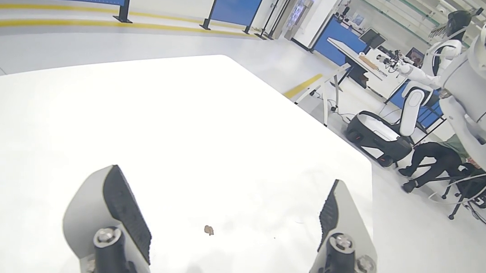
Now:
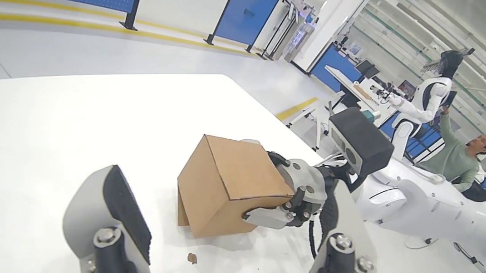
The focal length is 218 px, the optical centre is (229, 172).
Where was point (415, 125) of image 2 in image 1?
[426, 92]
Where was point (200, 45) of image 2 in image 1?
[196, 31]
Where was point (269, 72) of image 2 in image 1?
[270, 52]
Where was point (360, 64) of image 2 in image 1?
[364, 34]
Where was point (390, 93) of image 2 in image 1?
[397, 61]
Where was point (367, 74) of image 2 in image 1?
[372, 44]
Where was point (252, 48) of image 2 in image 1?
[250, 29]
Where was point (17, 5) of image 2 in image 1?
[11, 10]
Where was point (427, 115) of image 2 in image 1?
[438, 81]
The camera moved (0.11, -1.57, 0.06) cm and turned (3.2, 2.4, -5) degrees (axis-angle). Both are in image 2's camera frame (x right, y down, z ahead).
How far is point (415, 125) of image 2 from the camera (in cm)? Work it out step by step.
In image 1: (426, 92)
Lens distortion: too large to triangulate
Depth by eye ~ 206.8 cm
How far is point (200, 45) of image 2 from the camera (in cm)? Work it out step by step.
In image 1: (196, 31)
Lens distortion: small
Corrected for the turn = (196, 31) rotated by (-3.2, -2.4, 5) degrees = (199, 44)
Disparity in x = 199 - 200 = -1 px, too small to triangulate
Depth by eye ~ 299.1 cm
